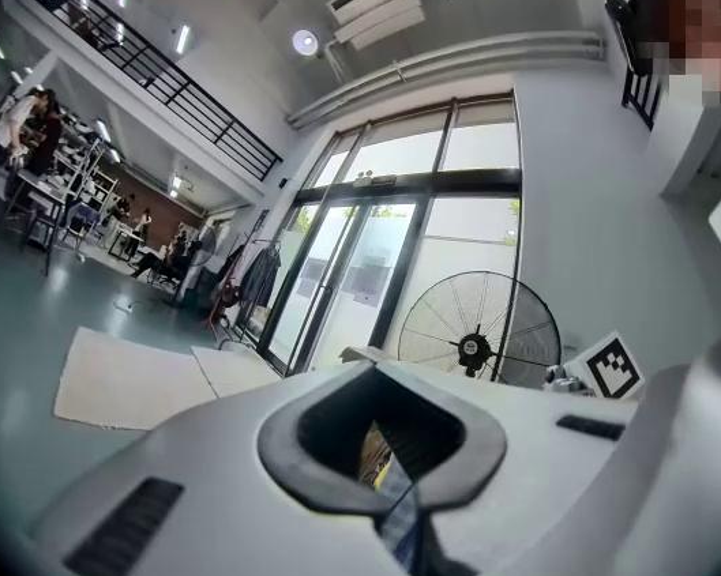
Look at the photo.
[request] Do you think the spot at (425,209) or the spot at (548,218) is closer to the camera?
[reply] The spot at (548,218).
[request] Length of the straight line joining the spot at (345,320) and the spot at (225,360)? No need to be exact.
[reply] 1.4 metres.
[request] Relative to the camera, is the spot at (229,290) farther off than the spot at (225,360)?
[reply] Yes.
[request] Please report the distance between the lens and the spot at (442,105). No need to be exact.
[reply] 2.4 metres.
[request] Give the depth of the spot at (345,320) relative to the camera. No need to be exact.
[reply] 2.1 metres.
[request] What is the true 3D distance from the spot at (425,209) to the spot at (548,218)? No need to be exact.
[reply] 1.2 metres.
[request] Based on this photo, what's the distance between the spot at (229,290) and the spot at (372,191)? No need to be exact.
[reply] 2.3 metres.
